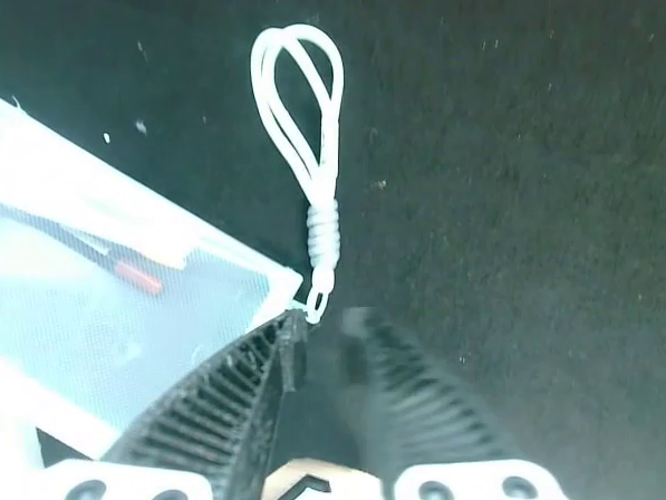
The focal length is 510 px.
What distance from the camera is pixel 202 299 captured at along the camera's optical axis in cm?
28.1

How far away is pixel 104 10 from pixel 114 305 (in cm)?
16.6

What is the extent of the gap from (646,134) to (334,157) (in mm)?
166

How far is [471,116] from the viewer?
276 millimetres

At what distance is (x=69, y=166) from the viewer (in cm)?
28.2

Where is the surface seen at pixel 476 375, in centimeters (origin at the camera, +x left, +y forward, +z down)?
(-7.9, 27.9, 6.9)

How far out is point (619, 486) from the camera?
0.913 ft

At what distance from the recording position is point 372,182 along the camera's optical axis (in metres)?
0.28

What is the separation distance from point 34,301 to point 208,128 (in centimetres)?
13.8

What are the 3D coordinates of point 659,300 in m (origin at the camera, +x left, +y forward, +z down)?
(-0.175, 0.275, 0.027)

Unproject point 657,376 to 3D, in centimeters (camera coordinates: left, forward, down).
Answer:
(-17.5, 27.6, 6.8)

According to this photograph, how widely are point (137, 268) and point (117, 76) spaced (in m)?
0.11

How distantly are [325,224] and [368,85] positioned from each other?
0.266ft

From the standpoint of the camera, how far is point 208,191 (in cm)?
28.2

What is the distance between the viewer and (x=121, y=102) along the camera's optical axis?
283 mm

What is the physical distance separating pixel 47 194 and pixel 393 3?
21.9 cm

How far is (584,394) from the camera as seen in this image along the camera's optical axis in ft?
0.91

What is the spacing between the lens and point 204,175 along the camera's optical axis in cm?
28.2
